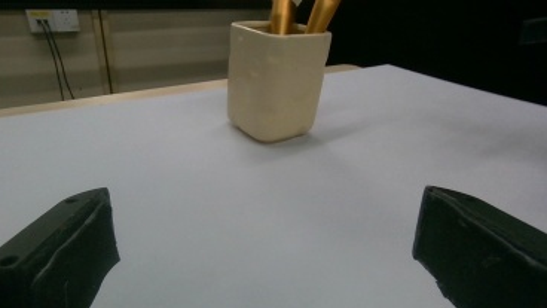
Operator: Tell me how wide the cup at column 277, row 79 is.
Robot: About 9.4 cm.
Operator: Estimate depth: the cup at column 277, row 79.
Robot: About 29.8 cm.
